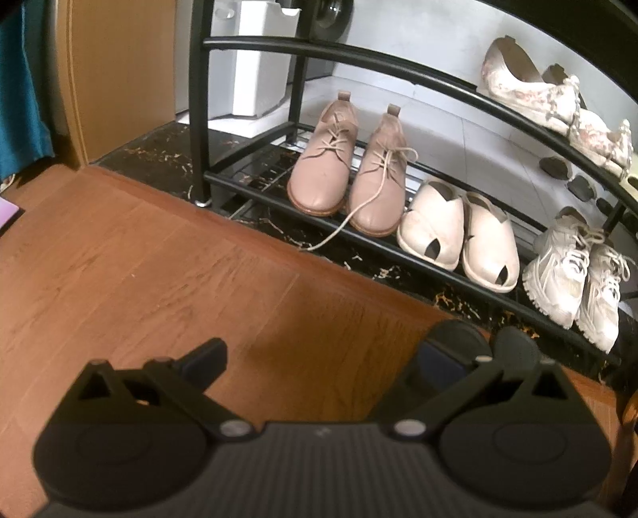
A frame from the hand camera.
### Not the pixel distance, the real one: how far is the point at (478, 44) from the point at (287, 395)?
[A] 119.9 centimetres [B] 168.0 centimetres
B

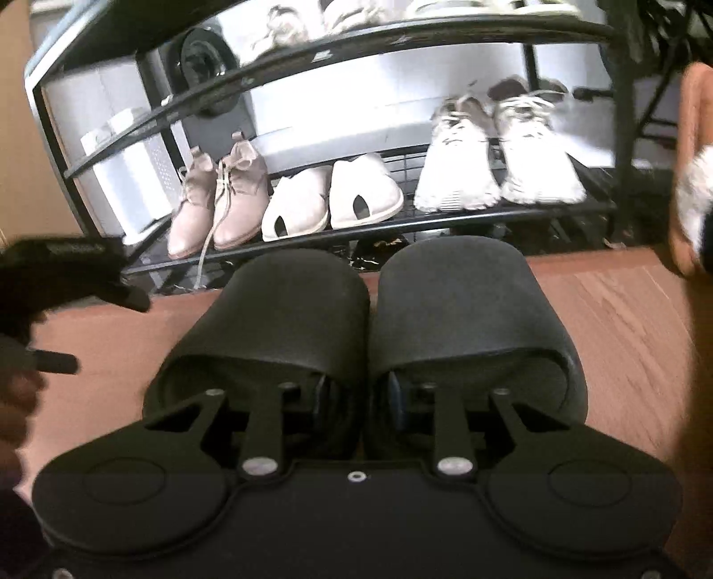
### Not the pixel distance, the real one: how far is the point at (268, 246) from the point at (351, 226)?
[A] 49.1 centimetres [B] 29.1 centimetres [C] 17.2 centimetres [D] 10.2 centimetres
D

